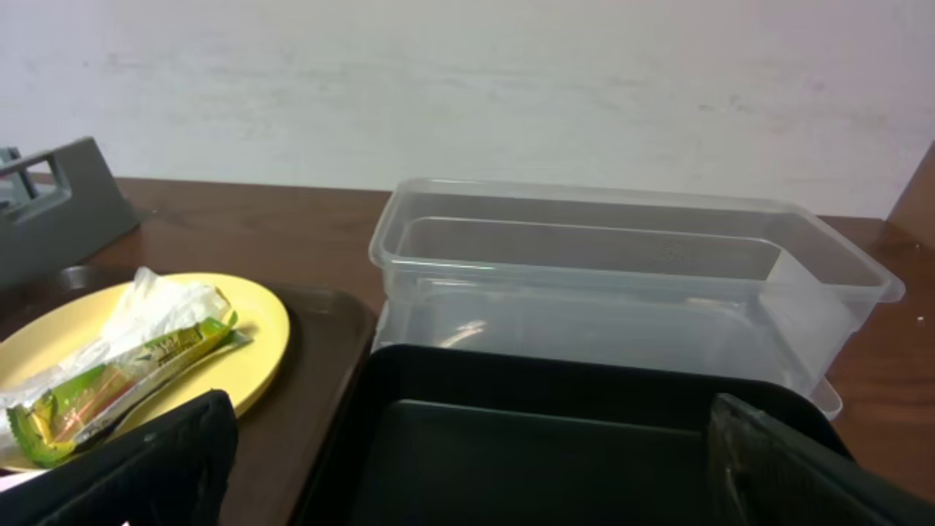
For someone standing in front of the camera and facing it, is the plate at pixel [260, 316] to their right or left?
right
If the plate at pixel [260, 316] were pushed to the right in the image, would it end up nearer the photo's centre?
yes
